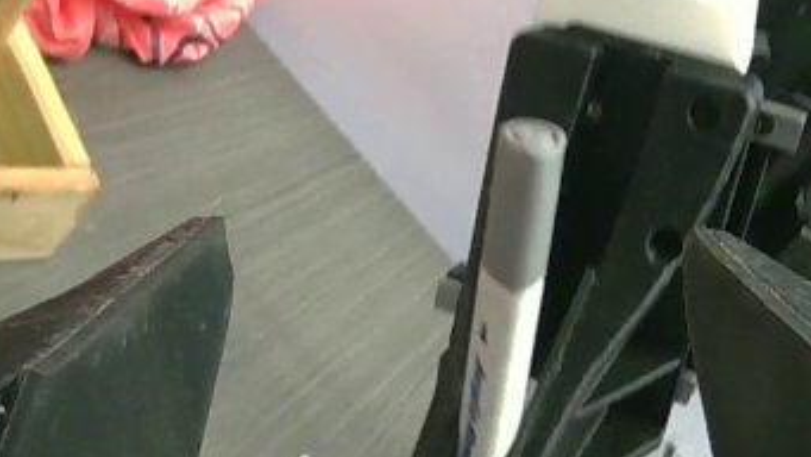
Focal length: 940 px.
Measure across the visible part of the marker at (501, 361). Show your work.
Physical size: about 1.2 cm
Edges: (470, 357), (529, 366)
Size in the image = sqrt((529 - 470)^2 + (366 - 357)^2) = 60 px
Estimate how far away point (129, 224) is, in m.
0.510
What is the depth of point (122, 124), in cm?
56.4
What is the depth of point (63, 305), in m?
0.105
